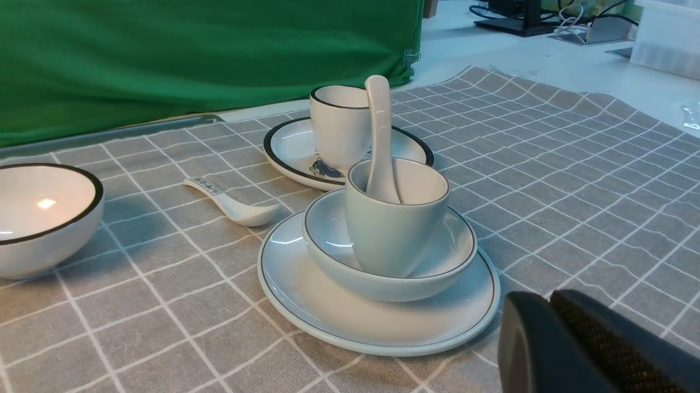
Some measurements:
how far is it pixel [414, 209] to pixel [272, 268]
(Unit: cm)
~11.9 cm
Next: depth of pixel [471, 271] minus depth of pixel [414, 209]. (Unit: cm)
~7.5 cm
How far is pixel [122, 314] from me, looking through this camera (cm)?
~33.2 cm
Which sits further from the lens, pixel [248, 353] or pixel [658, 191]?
pixel [658, 191]
